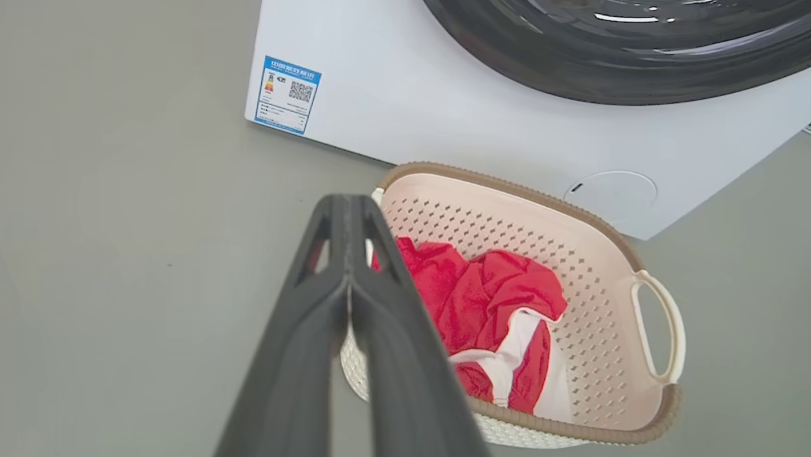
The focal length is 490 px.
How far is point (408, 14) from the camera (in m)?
0.521
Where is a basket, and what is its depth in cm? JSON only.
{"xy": [452, 207], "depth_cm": 56.8}
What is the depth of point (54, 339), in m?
0.458
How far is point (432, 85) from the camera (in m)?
0.582
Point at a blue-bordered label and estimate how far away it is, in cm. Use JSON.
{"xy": [289, 82], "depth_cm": 62.6}
